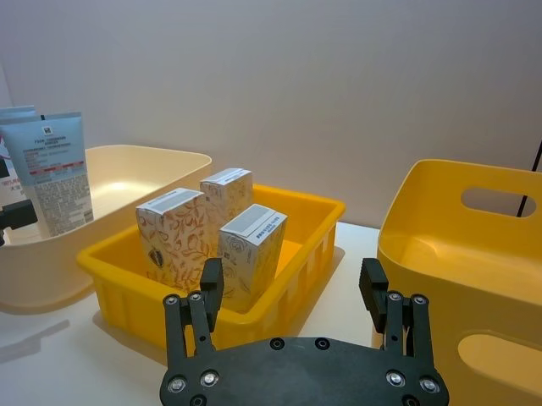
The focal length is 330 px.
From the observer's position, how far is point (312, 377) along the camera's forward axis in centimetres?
10.6

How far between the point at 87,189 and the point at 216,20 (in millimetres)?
304

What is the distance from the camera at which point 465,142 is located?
0.42 meters

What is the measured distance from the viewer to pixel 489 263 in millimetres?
419

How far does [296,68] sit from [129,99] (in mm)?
328

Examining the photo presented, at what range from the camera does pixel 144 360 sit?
27.4cm

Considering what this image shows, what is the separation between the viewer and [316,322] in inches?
12.70

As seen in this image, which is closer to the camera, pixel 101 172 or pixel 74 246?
pixel 74 246

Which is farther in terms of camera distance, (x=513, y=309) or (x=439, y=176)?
(x=439, y=176)

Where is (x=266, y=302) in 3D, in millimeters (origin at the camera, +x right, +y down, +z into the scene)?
(-4, 71, 236)

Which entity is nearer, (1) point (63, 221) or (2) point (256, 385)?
(2) point (256, 385)

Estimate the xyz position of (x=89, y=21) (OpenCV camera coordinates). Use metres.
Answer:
(-0.321, -0.318, 0.577)

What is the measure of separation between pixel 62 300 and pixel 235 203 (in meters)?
0.20

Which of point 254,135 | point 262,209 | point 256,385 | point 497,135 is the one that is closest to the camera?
point 256,385

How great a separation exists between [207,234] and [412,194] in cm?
25.5

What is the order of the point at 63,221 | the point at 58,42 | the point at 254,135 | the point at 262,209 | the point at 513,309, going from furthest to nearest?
1. the point at 58,42
2. the point at 254,135
3. the point at 63,221
4. the point at 262,209
5. the point at 513,309

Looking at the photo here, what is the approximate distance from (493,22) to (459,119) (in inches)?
4.25

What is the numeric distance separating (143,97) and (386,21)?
41.7cm

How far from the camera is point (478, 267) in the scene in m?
0.41

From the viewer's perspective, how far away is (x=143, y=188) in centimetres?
62.8

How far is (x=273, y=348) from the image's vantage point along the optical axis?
0.12 m

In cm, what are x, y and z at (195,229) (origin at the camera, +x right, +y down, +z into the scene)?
(-7.8, 2.7, 33.7)

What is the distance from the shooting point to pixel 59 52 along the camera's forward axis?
2.067 ft
